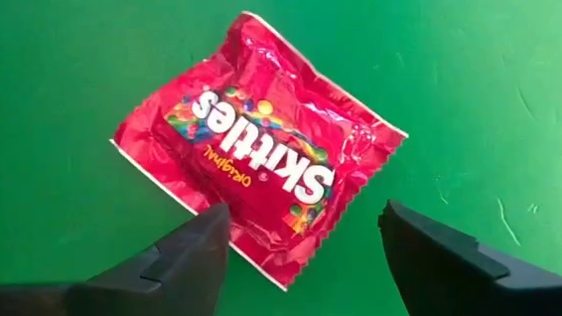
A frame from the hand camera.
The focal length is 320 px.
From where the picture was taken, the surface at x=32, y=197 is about 0.114 m away.
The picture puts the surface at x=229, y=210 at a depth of 0.114 m.
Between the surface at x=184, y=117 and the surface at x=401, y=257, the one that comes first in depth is the surface at x=401, y=257.
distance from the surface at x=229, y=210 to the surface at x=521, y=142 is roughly 0.123 m
